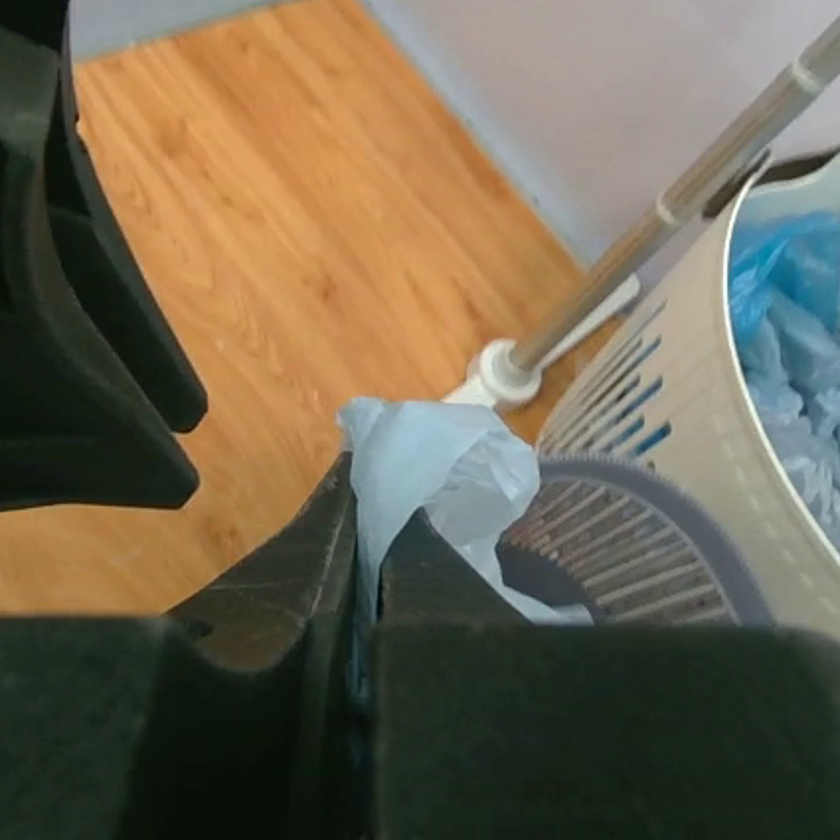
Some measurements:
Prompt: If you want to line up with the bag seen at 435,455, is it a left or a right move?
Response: Right

